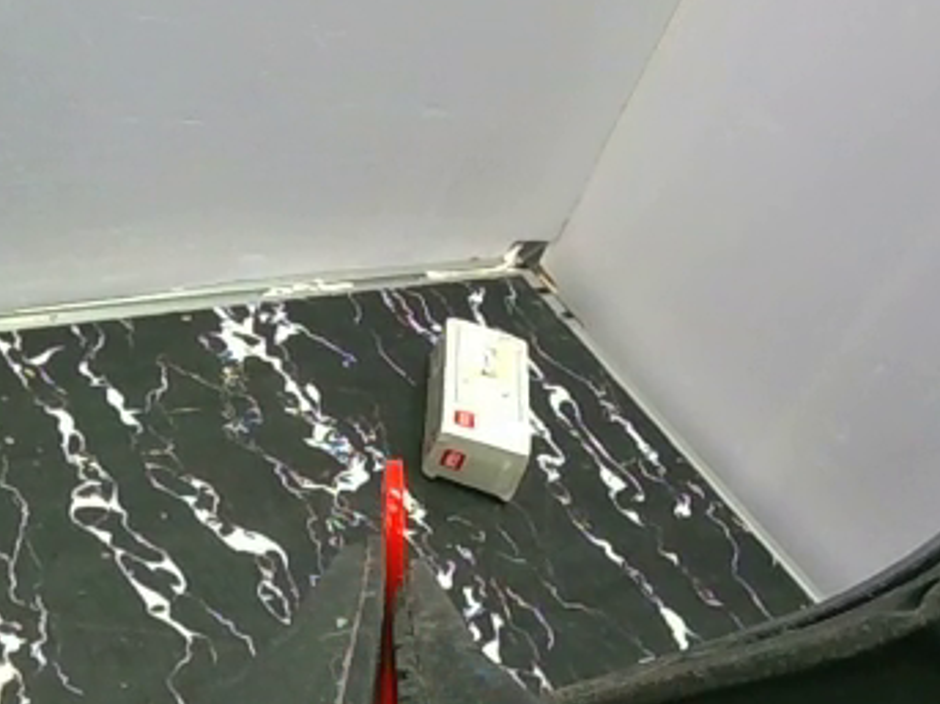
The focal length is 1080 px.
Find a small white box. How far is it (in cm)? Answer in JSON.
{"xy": [478, 395], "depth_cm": 62.2}
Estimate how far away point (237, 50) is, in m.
0.59
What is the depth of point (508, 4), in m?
0.66
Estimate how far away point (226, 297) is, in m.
0.67
